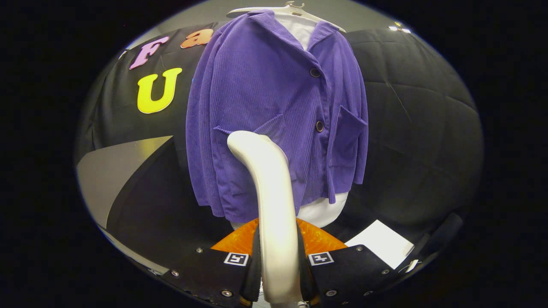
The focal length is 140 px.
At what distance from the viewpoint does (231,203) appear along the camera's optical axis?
9.93 inches

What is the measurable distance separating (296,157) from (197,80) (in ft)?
0.834

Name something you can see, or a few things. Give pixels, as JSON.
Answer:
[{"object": "white shirt", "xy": [319, 211]}, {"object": "pale hanger", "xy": [283, 10]}, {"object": "garment steamer", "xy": [267, 188]}, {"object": "white rectangular sheet", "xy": [380, 241]}, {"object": "black quilted wall", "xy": [419, 128]}, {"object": "grey panel", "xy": [111, 171]}]

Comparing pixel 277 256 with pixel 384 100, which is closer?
pixel 277 256

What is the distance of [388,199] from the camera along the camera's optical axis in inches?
21.51

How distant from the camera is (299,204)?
0.267m

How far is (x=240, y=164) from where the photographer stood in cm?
23.6

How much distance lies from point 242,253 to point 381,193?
2.584ft

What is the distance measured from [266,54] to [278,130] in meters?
0.171

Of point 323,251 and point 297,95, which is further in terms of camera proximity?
point 297,95

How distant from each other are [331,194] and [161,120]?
34.47 inches

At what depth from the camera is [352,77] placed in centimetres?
24.2

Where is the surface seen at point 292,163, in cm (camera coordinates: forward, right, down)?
(25.9, 2.7, 0.9)

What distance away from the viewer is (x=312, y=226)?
11.3cm

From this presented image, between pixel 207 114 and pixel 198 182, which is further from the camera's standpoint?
pixel 198 182

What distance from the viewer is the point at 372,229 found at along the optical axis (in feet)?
1.631

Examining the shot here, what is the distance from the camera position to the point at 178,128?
0.616 meters

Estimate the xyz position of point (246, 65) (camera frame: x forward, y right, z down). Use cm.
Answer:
(18.5, -5.4, -18.6)
